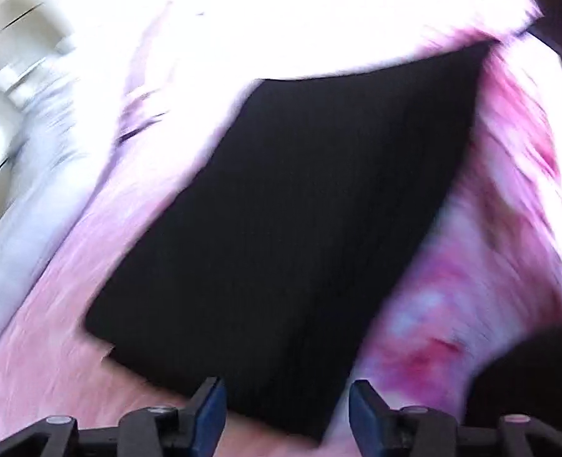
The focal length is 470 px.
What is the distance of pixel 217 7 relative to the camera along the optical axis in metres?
1.260

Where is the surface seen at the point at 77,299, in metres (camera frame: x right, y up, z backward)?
(-0.293, -0.096, -0.617)

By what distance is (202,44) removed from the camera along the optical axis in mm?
1171

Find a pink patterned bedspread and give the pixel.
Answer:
(483, 265)

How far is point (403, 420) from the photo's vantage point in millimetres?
96

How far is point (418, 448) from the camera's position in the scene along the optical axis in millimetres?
79

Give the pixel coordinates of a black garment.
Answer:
(296,227)

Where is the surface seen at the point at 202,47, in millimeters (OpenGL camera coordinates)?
(-207, 486, -1167)

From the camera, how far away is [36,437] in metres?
0.081

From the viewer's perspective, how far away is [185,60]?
1125 millimetres

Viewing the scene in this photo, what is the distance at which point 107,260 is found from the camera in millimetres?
642

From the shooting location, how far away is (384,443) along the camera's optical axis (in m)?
0.089
